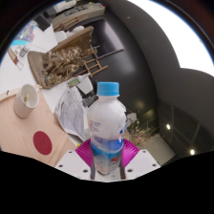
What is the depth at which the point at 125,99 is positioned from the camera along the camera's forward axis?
8.542 feet

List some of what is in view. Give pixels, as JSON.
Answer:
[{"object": "upright clear water bottle", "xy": [106, 122]}]

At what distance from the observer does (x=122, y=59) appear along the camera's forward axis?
2.168 meters

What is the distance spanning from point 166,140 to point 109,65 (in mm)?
4036

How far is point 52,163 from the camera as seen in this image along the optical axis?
0.177m

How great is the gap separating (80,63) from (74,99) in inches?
13.56

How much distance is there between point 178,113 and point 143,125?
1720mm

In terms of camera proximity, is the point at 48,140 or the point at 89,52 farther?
the point at 89,52

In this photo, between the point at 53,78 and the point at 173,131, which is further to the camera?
the point at 173,131

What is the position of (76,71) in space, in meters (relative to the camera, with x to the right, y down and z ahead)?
(-0.874, -1.010, 2.121)

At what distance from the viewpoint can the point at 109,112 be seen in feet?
0.304

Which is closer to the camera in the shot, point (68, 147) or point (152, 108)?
point (68, 147)

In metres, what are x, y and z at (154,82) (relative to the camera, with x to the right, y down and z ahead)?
(1.644, -0.841, 2.518)

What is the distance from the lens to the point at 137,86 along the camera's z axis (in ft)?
8.199

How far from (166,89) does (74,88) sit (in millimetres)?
2418

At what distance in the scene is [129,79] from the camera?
94.62 inches

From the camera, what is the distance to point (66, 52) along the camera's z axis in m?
0.407

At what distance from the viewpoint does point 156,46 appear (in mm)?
1372
